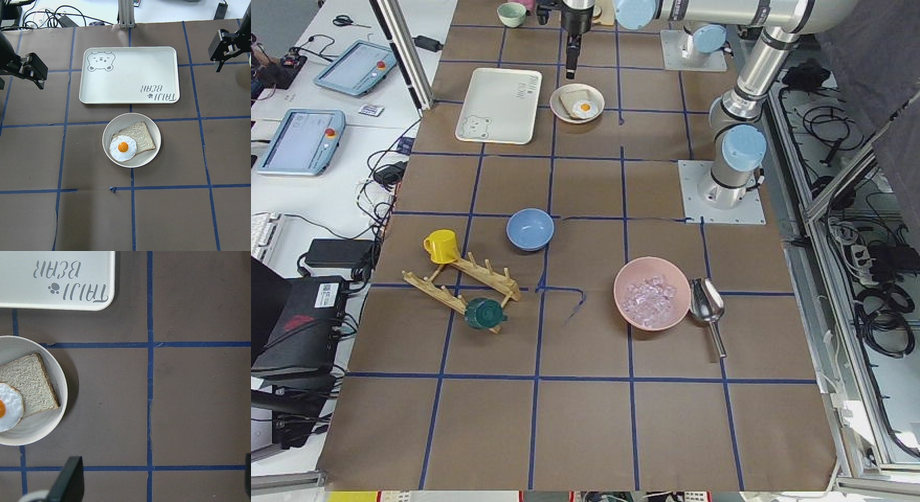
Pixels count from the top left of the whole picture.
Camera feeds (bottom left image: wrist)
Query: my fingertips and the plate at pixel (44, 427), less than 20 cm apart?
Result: no
